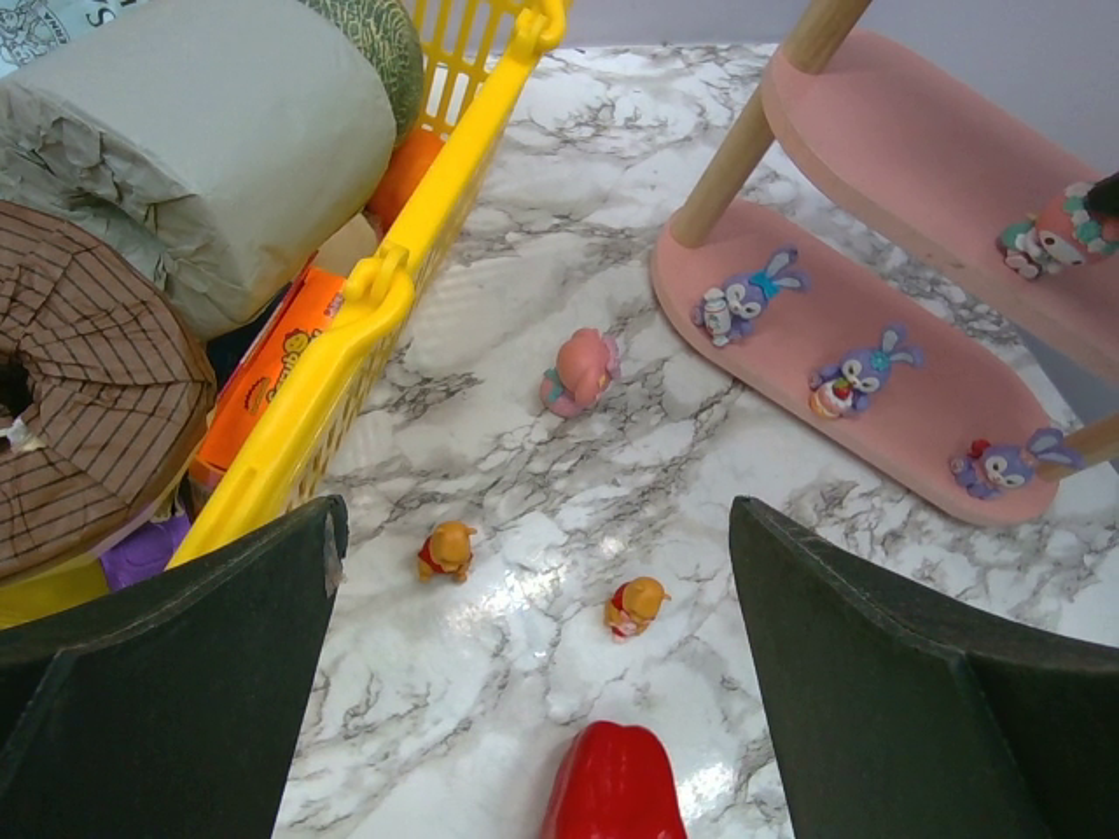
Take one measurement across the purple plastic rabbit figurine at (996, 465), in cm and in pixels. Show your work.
True size ~ 7.8 cm
Edge pixels: (955, 480), (1061, 443)
Size in pixels = sqrt((1061 - 955)**2 + (480 - 443)**2) = 112 px
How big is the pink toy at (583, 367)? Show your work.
True size ~ 6.6 cm
Edge pixels: (549, 409), (610, 337)
Size in pixels = sqrt((610 - 549)**2 + (409 - 337)**2) = 94 px
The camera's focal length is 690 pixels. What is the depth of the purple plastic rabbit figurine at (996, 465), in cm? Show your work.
Distance from the camera = focal length * true size / size in pixels = 690 * 7.8 / 112 = 48.1 cm
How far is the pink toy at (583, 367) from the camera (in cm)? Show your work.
Distance from the camera = focal length * true size / size in pixels = 690 * 6.6 / 94 = 48.4 cm
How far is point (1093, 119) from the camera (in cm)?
64.0
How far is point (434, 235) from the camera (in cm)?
24.0
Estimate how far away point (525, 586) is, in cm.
43.3
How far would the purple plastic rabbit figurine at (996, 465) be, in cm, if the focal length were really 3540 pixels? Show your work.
Distance from the camera = focal length * true size / size in pixels = 3540 * 7.8 / 112 = 246.5 cm
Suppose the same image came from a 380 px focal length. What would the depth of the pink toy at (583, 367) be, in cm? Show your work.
Distance from the camera = focal length * true size / size in pixels = 380 * 6.6 / 94 = 26.7 cm
